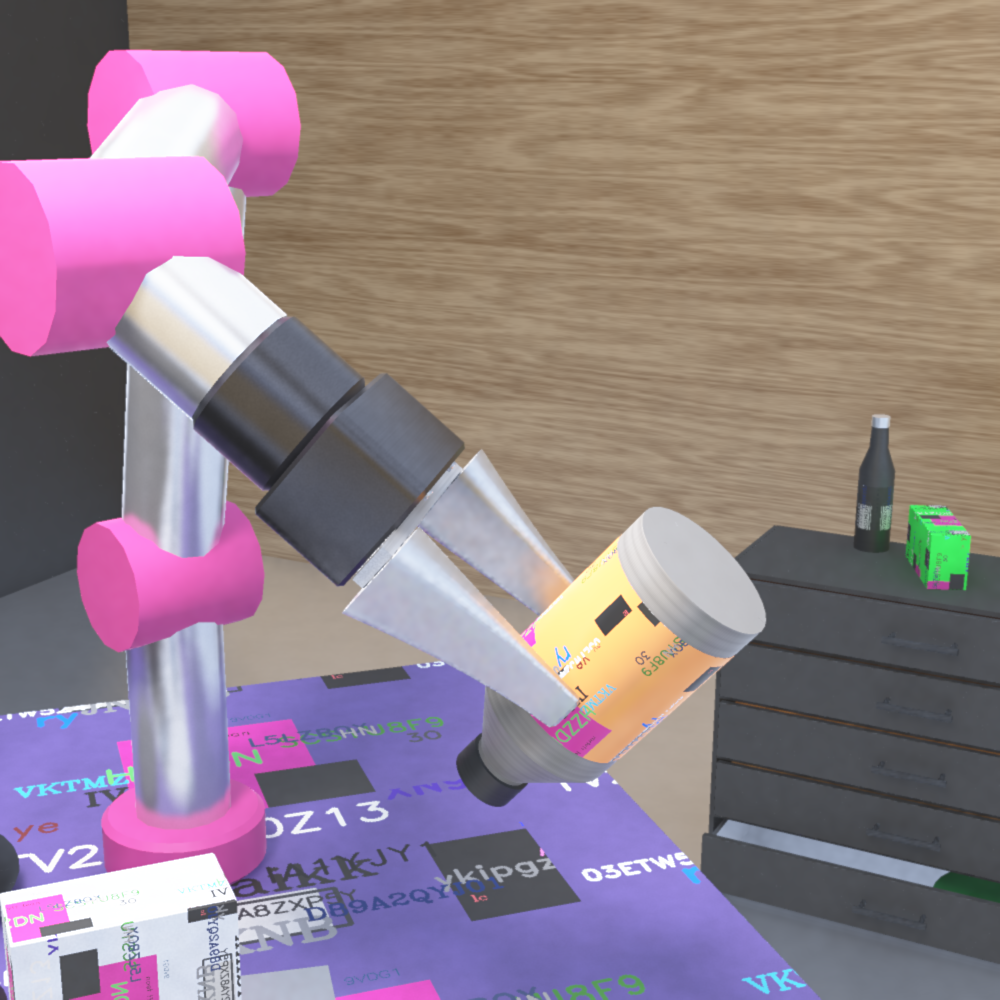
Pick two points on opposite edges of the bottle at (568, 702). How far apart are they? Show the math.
True span ~ 14.9 cm
Opposite edges: (474, 795), (725, 549)
Span in pixels = sqrt((725 - 474)**2 + (795 - 549)**2) = 351 px
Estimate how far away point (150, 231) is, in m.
0.583
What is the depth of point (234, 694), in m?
1.187
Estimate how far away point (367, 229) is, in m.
3.940
